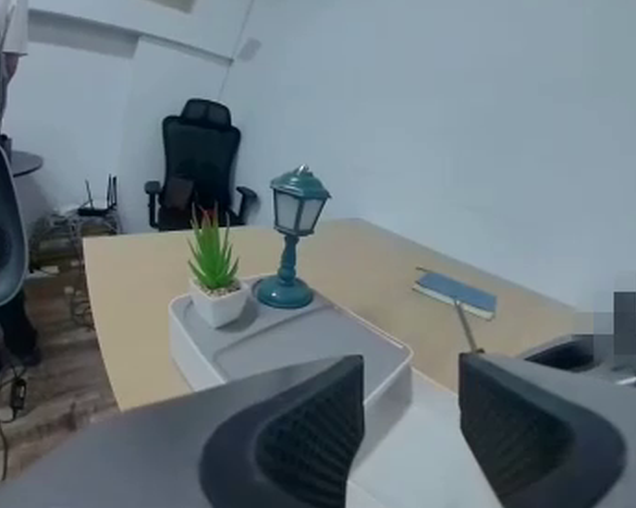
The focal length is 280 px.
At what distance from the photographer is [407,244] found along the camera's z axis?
1034 millimetres

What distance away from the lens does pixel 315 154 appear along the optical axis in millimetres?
1433

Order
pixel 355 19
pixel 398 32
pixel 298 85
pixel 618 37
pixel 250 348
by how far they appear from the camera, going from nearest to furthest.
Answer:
pixel 250 348 → pixel 618 37 → pixel 398 32 → pixel 355 19 → pixel 298 85

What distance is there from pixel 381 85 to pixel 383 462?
1278 mm

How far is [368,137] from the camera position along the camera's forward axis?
3.846 ft

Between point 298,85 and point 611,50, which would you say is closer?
point 611,50

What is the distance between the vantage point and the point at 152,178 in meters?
1.896

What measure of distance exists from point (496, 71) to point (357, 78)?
2.158 feet

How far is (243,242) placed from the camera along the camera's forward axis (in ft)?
2.612

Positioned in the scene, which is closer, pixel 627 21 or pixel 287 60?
pixel 627 21

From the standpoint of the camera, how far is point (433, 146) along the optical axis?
0.957 meters

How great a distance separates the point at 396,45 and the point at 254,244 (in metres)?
1.023

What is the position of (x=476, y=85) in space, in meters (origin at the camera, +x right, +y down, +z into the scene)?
(0.545, -0.616, 0.783)

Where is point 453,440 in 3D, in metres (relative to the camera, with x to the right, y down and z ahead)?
(0.149, 0.238, 0.289)

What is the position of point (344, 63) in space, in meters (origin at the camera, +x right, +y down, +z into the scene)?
(0.083, -0.940, 1.206)

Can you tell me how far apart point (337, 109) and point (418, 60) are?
0.476 metres

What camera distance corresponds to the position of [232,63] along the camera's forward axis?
1807mm

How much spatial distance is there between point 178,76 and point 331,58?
1115mm

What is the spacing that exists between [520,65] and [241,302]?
108.0cm

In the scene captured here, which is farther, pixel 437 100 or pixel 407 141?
pixel 407 141

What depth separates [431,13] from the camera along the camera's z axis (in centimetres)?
83.9

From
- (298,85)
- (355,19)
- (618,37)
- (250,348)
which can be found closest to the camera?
(250,348)

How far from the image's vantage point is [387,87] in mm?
1057
